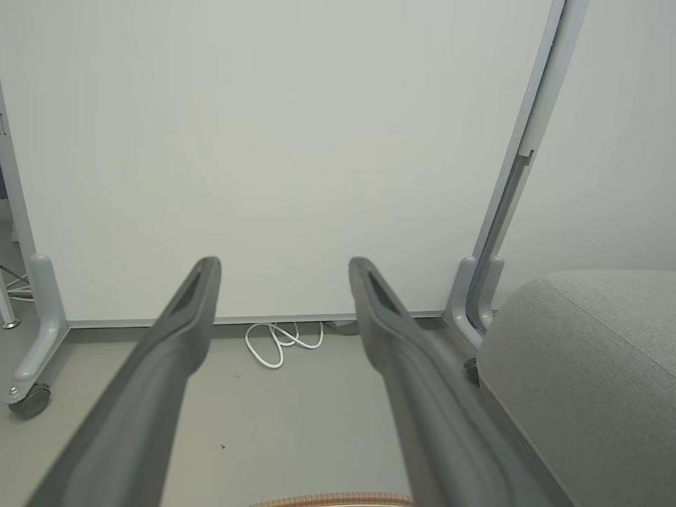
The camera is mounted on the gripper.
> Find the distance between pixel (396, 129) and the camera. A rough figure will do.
27 inches.
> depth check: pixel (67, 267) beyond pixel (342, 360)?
No.
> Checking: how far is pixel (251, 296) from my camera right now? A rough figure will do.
31 inches.
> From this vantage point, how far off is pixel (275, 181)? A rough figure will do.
27 inches.
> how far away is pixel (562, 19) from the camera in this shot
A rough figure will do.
27 inches.
